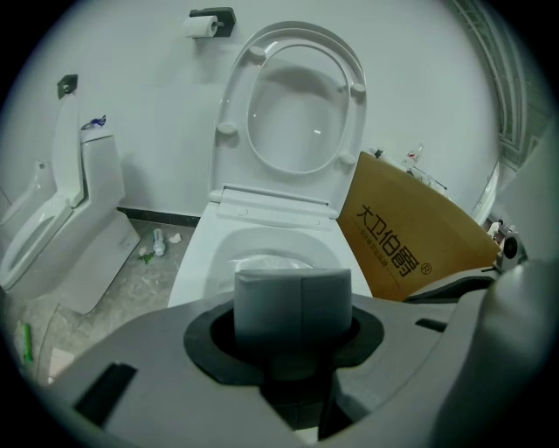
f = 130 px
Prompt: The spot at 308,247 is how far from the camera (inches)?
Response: The range from the camera to the spot at 308,247 is 13.5 inches.

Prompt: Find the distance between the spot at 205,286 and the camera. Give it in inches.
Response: The camera sees the spot at 205,286 at a depth of 6.8 inches.

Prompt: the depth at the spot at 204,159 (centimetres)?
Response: Measured from the camera, the spot at 204,159 is 54.9 centimetres away.

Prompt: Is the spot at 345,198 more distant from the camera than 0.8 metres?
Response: no

